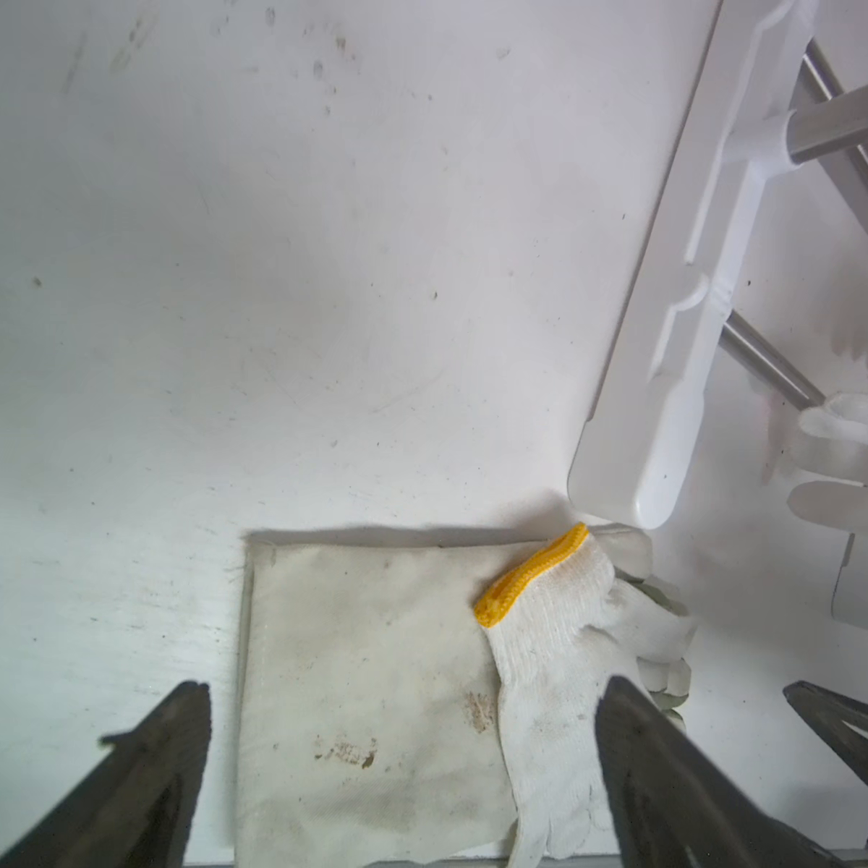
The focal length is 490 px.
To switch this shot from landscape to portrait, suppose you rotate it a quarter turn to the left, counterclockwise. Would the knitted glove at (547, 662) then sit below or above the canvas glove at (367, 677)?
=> above
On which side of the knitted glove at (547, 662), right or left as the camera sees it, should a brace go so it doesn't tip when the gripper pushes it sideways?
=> right
